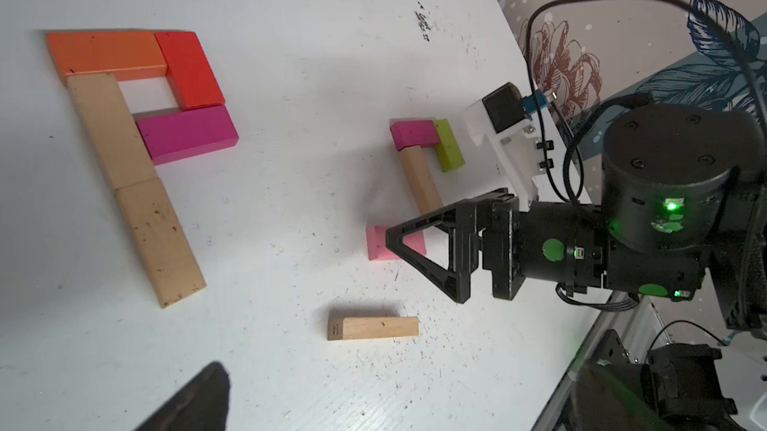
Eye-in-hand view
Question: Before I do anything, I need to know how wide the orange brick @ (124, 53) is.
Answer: roughly 29 millimeters

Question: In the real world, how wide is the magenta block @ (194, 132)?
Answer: roughly 31 millimeters

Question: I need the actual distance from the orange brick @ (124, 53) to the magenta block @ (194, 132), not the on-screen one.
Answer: roughly 66 millimeters

